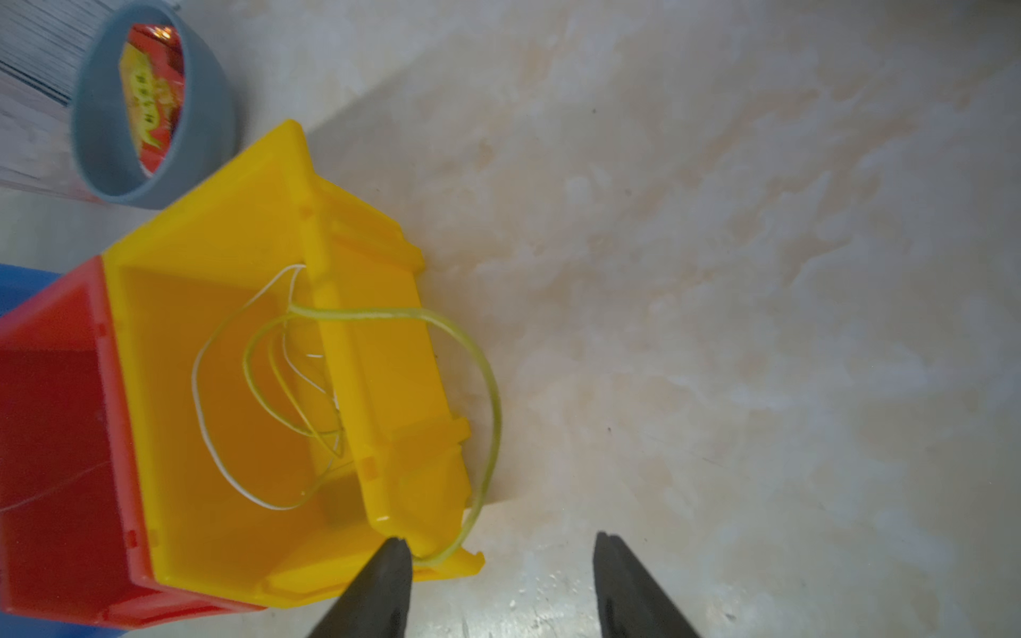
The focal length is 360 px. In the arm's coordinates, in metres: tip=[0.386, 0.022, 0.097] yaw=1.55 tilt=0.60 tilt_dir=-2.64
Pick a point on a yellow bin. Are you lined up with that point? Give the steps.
Yellow bin: at (267, 216)
Spot straight below the gripper: (561, 460)
Gap right in the picture ≈ -0.121 m
Gap up in the picture ≈ 0.105 m
Picture right, in the arm's axes = (cos(yaw), sin(yaw)) = (cos(1.55), sin(1.55)) = (0.021, 1.000)
Picture up, in the arm's axes = (-sin(yaw), cos(yaw)) = (-1.000, 0.021)
Move = gap right × picture right + gap up × picture up = -0.121 × (0.021, 1.000) + 0.105 × (-1.000, 0.021) = (-0.108, -0.119) m
Goal = tip + move = (0.386, 0.022) + (-0.108, -0.119) = (0.278, -0.097) m
Length of the move = √((-0.108)² + (-0.119)²) = 0.161 m
Lined up (within 0.02 m)? 0.161 ≥ 0.02, so no
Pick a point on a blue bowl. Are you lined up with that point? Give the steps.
Blue bowl: at (203, 144)
Spot straight below the gripper: (561, 460)
Gap right in the picture ≈ -0.210 m
Gap up in the picture ≈ 0.166 m
Picture right, in the arm's axes = (cos(yaw), sin(yaw)) = (cos(1.55), sin(1.55)) = (0.021, 1.000)
Picture up, in the arm's axes = (-sin(yaw), cos(yaw)) = (-1.000, 0.021)
Move = gap right × picture right + gap up × picture up = -0.210 × (0.021, 1.000) + 0.166 × (-1.000, 0.021) = (-0.170, -0.207) m
Goal = tip + move = (0.386, 0.022) + (-0.170, -0.207) = (0.216, -0.185) m
Length of the move = √((-0.170)² + (-0.207)²) = 0.268 m
Lined up (within 0.02 m)? 0.268 ≥ 0.02, so no
